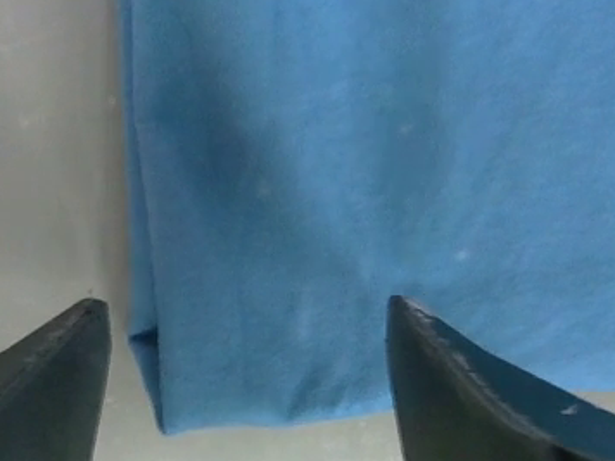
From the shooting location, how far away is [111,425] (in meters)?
0.165

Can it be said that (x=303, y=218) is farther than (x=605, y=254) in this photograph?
No

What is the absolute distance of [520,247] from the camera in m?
0.167

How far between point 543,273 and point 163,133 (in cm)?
9.9

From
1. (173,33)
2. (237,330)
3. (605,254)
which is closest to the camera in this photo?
(173,33)

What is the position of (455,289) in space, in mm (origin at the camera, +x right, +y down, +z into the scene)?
(34, 14, 163)

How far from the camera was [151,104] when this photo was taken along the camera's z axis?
0.129 m

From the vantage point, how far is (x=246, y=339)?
0.151m

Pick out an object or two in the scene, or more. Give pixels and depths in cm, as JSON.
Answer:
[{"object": "shirt", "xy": [405, 71], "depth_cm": 14.9}]

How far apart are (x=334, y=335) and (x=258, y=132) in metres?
0.051

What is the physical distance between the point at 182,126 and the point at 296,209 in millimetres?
30

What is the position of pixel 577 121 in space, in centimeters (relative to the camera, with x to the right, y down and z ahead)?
(6.3, -2.5, 16.4)

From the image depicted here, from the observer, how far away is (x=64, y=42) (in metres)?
0.138

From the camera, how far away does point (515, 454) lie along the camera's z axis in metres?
0.079

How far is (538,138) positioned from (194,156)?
0.081 metres

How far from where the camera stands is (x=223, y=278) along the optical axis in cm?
14.6

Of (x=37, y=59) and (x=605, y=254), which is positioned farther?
(x=605, y=254)

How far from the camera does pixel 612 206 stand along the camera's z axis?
0.174 m
